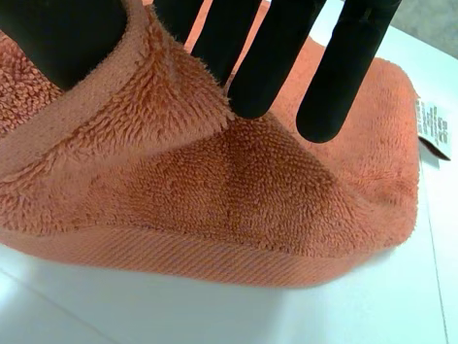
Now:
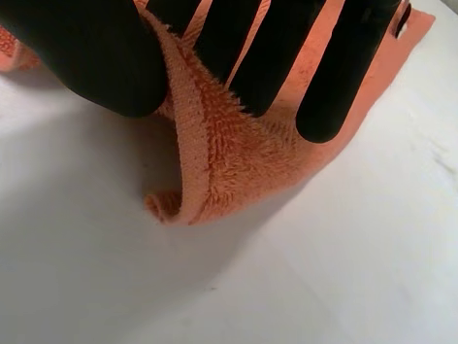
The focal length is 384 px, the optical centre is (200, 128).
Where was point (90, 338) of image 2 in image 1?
out of view
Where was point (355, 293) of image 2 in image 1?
[146, 293]
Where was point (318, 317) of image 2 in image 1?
[94, 342]
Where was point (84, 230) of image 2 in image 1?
out of view
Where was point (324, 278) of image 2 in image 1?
[100, 290]
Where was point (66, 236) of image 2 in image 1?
out of view
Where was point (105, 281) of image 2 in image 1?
out of view
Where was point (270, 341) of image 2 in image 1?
out of view
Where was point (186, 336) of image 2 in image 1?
out of view
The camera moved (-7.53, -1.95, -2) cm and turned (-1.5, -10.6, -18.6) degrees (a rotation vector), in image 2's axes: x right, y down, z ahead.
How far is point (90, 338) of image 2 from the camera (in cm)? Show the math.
In image 1: out of view, so can't triangulate
Depth by eye ~ 11.6 cm
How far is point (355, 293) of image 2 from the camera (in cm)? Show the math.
In image 1: (146, 293)
Lens distortion: small
With the camera's turn undone = (146, 293) rotated by (1.5, 10.6, 18.6) degrees = (170, 264)
Disparity in x = 170 - 355 = -185 px
Pixels from centre = 170 - 200 = -30 px
Depth = (focal length * move right - pixels from centre * move ahead) / disparity = (384 * (-7.53) - (-30) * (-2)) / (-185) = (-2891.52 - 60) / (-185) = -2951.52 / (-185) = 16.0 cm
